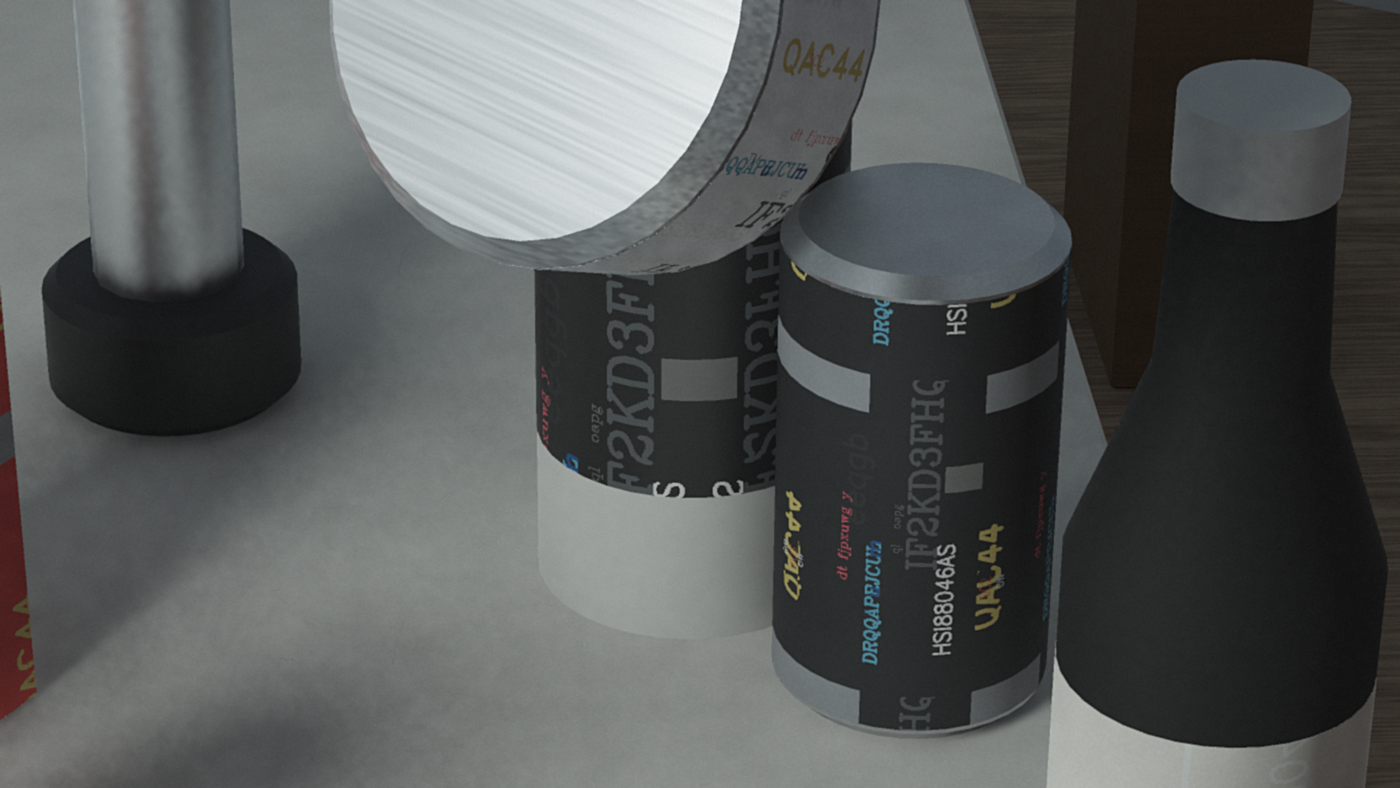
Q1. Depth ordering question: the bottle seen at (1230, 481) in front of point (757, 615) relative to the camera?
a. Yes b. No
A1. a

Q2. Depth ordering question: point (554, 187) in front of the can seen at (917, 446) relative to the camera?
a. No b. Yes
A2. b

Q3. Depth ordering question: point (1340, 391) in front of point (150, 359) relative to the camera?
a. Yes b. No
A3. b

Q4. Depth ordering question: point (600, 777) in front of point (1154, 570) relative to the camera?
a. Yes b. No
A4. b

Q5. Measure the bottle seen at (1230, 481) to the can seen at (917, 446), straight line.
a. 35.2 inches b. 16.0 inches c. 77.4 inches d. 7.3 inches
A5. d

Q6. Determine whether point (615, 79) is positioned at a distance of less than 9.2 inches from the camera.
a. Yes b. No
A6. b

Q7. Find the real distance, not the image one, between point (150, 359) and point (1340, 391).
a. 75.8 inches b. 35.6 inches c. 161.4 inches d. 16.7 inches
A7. a

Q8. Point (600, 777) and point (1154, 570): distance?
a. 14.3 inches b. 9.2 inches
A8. b

